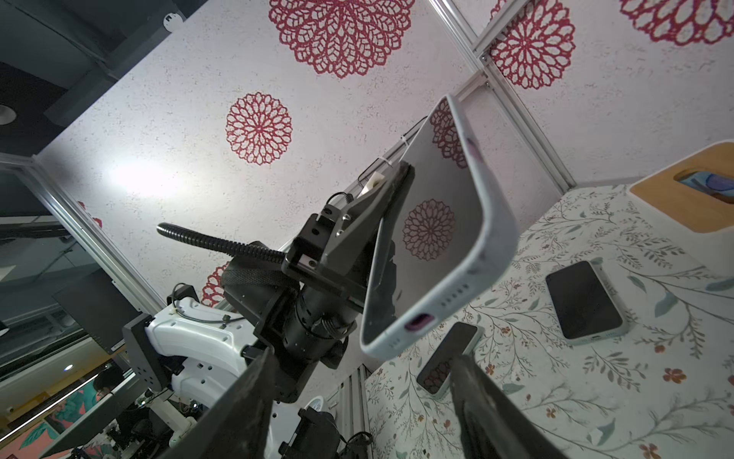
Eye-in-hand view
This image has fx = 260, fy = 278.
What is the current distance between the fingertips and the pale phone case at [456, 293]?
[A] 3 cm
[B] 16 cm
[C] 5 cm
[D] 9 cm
[C] 5 cm
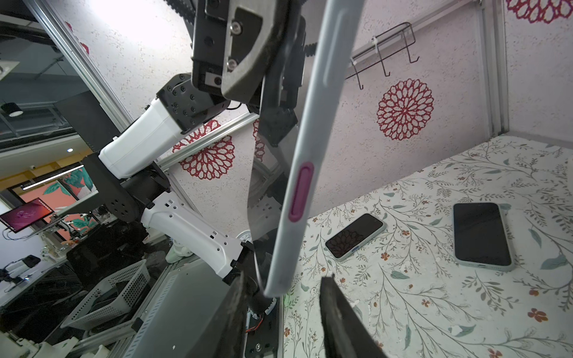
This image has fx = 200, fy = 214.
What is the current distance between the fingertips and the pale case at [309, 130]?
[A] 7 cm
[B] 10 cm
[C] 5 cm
[A] 7 cm
